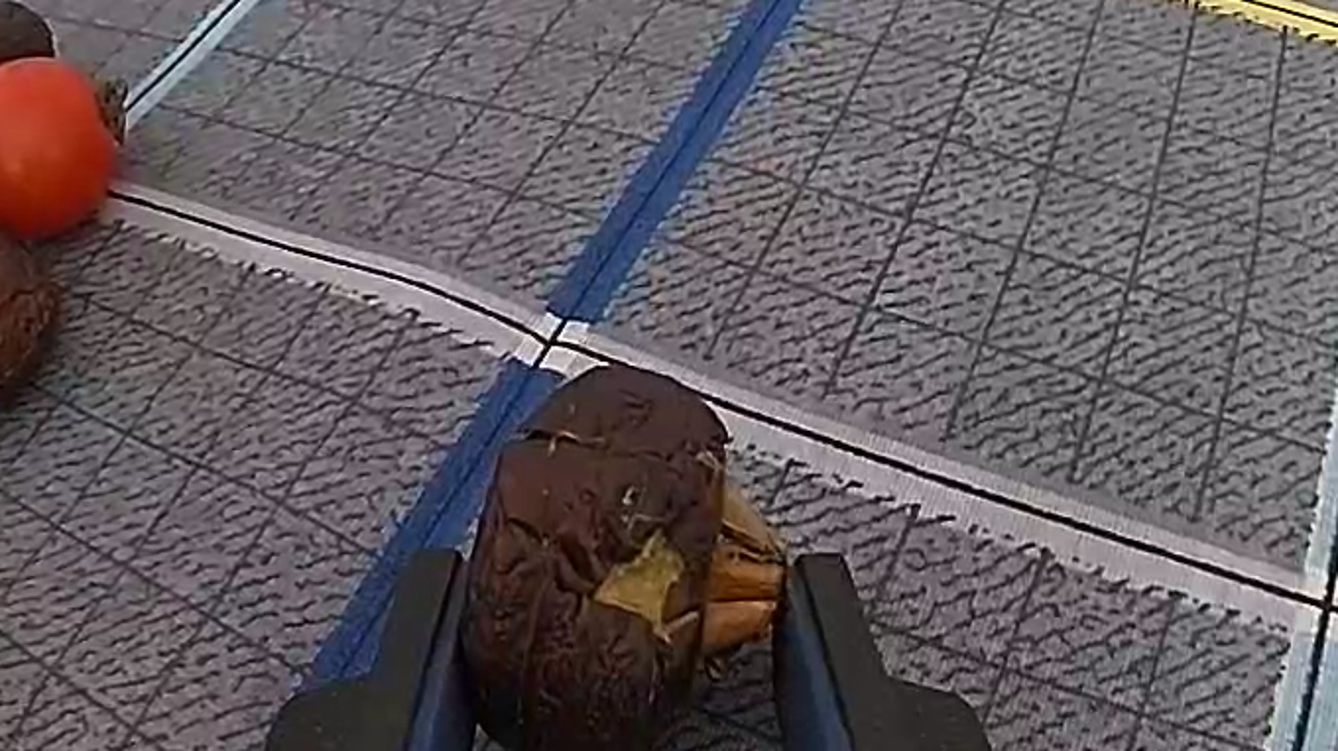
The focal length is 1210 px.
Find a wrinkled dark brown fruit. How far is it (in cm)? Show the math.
Location: (616, 557)
Opposite edges: (496, 463), (701, 675)
Size in the image = sqrt((701 - 496)^2 + (675 - 463)^2) = 295 px
Actual size ≈ 2.7 cm
Depth = focal length * actual size / size in the image = 1210 * 2.7 / 295 = 11.1 cm
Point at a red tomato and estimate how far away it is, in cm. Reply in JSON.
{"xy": [26, 158], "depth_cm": 17.4}
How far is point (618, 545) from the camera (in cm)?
10.3
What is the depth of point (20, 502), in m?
0.154
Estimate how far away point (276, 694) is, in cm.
13.1
